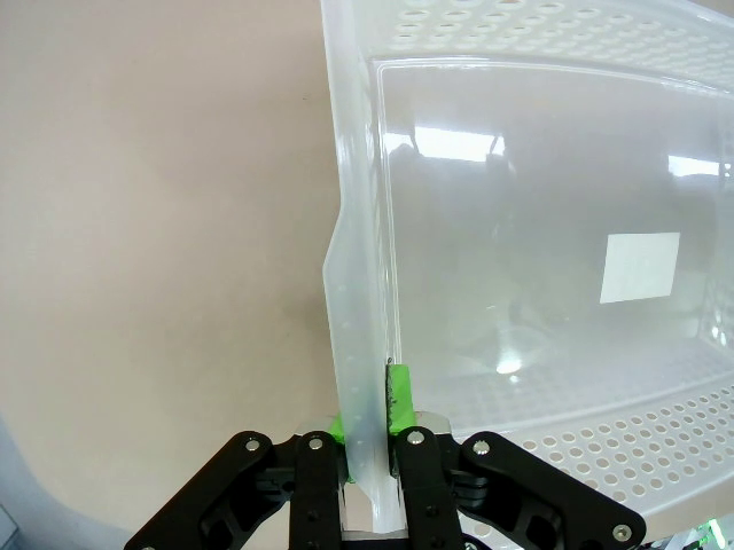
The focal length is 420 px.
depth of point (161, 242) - 21.4 cm
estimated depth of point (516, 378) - 22.9 cm
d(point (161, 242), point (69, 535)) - 48.0 cm
